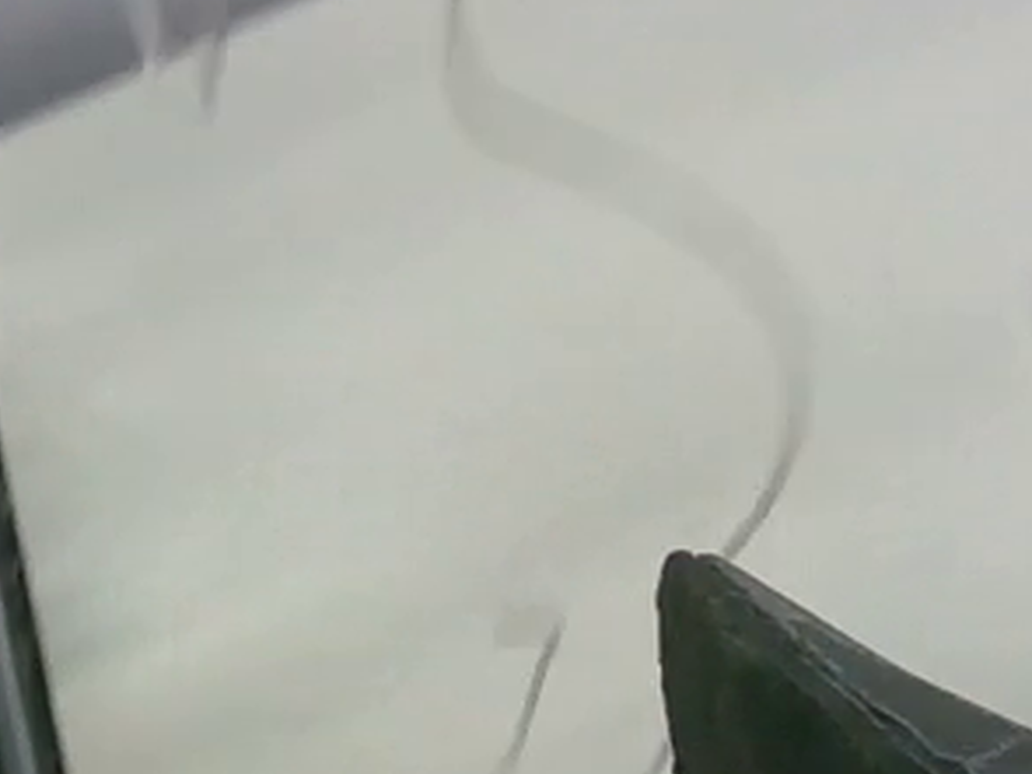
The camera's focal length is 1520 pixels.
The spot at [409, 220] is 0 centimetres above the table.
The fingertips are 30 centimetres off the table.
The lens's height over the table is 43 centimetres.
